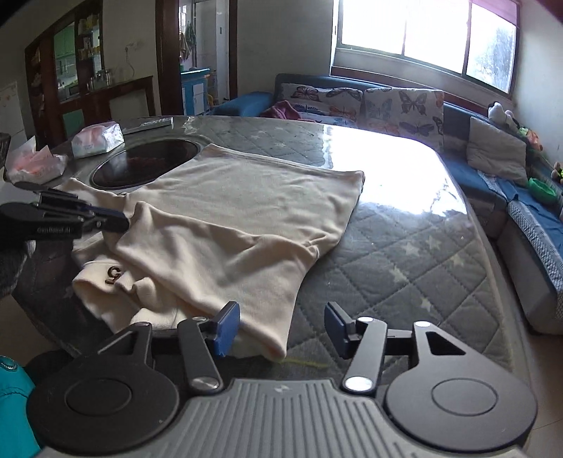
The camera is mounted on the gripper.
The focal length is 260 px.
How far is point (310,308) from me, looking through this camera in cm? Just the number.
20.5
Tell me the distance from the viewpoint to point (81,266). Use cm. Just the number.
22.0
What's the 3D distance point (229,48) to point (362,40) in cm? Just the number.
136.7
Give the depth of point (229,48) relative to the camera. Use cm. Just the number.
173.9
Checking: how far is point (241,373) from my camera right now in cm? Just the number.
16.2
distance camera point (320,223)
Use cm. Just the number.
28.3
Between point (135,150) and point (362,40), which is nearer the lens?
point (135,150)
